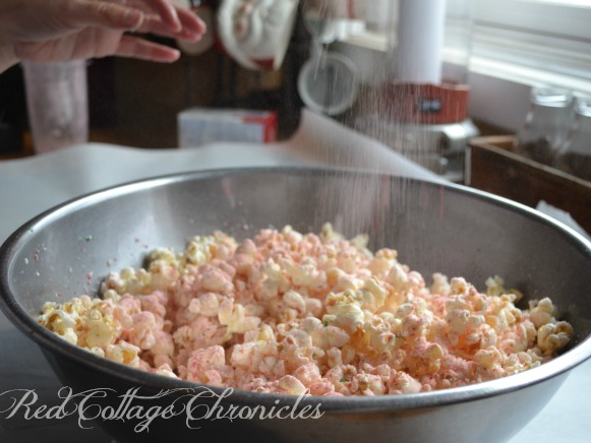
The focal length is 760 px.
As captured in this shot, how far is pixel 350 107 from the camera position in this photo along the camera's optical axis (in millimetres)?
1280

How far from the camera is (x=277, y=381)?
56 cm

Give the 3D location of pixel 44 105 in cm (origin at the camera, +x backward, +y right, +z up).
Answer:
(-152, -50, 23)

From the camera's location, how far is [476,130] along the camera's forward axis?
1.35 m

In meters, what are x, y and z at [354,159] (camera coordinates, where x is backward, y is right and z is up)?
(-1.14, 0.09, 0.09)

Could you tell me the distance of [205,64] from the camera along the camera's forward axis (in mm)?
1801

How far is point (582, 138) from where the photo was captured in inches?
41.4

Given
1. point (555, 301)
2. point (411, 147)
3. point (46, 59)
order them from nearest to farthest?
1. point (555, 301)
2. point (46, 59)
3. point (411, 147)

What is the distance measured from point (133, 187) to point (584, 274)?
18.8 inches

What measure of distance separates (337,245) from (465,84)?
0.64 m

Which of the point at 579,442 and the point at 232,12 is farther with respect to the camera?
the point at 232,12

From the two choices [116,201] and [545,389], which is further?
[116,201]

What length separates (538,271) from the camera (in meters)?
0.76

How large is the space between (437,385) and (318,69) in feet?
3.55

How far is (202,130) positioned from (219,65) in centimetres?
34

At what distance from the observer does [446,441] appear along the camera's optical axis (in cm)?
48

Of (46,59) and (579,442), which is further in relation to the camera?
(46,59)

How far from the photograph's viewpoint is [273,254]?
0.82 meters

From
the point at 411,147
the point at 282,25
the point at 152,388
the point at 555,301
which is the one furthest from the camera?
the point at 282,25

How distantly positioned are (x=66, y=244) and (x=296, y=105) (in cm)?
95

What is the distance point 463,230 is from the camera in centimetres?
83

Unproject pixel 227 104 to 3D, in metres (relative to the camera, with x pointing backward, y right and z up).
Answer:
(-1.74, -0.16, 0.27)

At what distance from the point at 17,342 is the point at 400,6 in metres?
0.81
